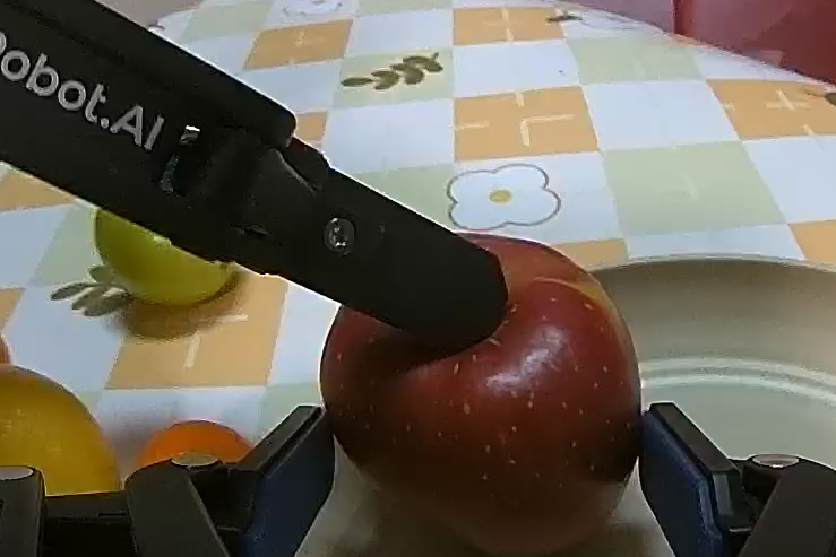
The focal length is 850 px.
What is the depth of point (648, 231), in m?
0.27
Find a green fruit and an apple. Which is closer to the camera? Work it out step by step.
Green fruit: at (151, 267), depth ≈ 24.7 cm
Apple: at (509, 440), depth ≈ 12.9 cm
Depths: 12.9 < 24.7
Closer to the camera: apple
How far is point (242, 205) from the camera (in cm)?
9.0
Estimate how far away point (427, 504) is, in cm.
13.7
